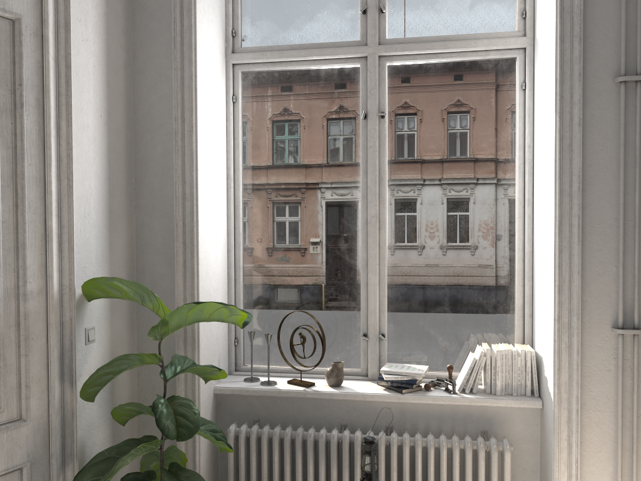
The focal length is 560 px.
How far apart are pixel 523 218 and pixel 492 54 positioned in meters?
0.94

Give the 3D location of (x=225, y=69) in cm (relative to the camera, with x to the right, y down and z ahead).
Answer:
(-58, -106, 335)

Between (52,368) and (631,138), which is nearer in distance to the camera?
(52,368)

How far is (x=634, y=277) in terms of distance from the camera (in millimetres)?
2562

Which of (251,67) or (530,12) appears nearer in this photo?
(530,12)

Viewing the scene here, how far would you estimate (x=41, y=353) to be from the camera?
2.27m

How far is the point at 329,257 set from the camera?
11.0ft

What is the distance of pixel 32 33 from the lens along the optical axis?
223 centimetres

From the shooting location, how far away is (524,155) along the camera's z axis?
3125 mm

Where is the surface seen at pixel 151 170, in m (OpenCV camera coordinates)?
(-0.90, -0.40, 2.97)

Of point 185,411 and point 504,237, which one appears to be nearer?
point 185,411

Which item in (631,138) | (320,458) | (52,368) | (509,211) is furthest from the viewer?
(509,211)

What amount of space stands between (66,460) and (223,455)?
1.04m

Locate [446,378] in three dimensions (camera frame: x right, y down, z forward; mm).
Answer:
(689, 732, 3049)

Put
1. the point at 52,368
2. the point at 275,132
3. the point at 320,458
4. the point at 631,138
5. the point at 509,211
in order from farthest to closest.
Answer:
the point at 275,132, the point at 509,211, the point at 320,458, the point at 631,138, the point at 52,368

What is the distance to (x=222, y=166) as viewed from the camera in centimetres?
331

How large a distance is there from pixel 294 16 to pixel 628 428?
284 centimetres

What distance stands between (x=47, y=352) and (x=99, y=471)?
54cm

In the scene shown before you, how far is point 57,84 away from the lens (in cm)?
233

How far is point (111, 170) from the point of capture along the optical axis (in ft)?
9.08

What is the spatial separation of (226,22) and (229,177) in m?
0.94

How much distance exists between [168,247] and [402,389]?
4.84ft

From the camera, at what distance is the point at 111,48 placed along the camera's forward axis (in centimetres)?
277
